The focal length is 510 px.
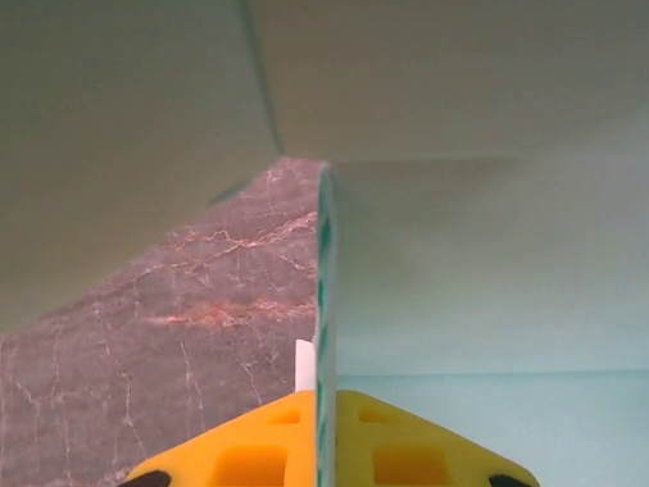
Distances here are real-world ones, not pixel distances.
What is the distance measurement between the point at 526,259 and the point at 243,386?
0.361 ft

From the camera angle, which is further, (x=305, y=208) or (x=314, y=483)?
(x=305, y=208)

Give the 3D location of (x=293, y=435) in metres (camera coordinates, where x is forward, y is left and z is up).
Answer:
(0.075, 0.005, -0.028)

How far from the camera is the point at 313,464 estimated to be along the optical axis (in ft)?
0.217

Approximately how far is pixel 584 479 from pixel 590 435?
14 mm

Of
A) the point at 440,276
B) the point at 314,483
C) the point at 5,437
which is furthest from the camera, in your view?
the point at 5,437

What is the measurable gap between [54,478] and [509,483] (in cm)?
16.2

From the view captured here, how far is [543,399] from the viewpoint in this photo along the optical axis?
16.4 centimetres

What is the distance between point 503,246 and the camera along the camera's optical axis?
0.108 meters

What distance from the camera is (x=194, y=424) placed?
174 millimetres

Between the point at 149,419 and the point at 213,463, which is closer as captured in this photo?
the point at 213,463

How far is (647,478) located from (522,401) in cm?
3.9

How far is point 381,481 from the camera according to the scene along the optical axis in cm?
7.2

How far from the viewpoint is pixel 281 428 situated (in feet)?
0.251

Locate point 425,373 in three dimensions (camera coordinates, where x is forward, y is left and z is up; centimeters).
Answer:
(16.8, -3.3, -4.3)

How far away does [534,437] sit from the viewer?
0.159 meters

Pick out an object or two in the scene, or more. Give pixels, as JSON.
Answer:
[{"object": "paper box", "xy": [508, 271]}]

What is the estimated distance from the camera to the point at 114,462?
169mm
